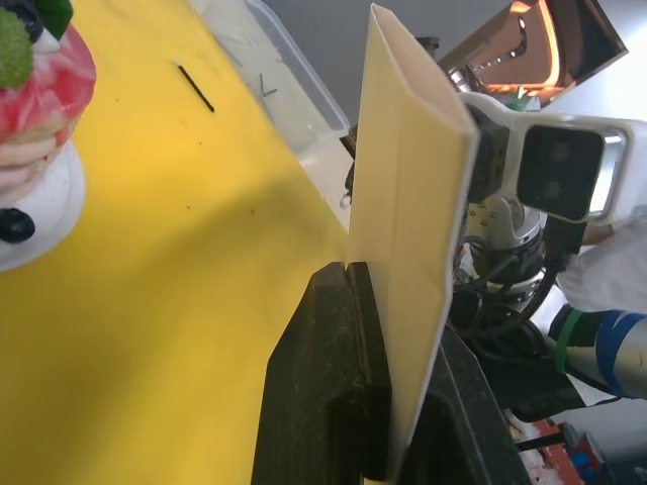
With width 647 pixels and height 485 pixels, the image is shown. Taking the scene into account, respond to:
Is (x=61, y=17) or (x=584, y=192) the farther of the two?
(x=584, y=192)

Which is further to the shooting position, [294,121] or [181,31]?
[294,121]

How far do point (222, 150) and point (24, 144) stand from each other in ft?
0.65

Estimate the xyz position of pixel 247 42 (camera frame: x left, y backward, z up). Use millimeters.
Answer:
(108, -516, 258)

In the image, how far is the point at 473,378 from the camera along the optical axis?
0.209 ft

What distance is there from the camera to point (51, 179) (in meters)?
0.17

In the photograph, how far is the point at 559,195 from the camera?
184 millimetres

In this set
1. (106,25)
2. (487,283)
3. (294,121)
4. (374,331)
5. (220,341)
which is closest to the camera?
(374,331)

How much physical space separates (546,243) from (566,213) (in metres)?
0.03

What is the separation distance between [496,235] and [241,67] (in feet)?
1.11

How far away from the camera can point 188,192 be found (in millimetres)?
264

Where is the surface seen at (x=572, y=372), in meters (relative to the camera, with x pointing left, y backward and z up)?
(-0.220, -0.363, -0.120)

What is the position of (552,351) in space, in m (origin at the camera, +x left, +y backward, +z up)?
(-0.209, -0.375, -0.104)

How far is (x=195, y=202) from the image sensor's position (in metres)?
0.26

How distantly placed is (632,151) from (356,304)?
16.5 cm

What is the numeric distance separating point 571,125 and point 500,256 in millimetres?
161

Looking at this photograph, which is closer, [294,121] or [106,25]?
[106,25]

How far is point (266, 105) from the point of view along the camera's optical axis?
0.47 meters

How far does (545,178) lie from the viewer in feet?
0.62

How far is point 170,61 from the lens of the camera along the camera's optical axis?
0.33 metres

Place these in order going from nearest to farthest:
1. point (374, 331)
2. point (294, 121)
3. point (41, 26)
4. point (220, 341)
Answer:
1. point (374, 331)
2. point (41, 26)
3. point (220, 341)
4. point (294, 121)

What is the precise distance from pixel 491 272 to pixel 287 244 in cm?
16.9

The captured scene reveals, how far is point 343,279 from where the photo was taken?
7.7 cm
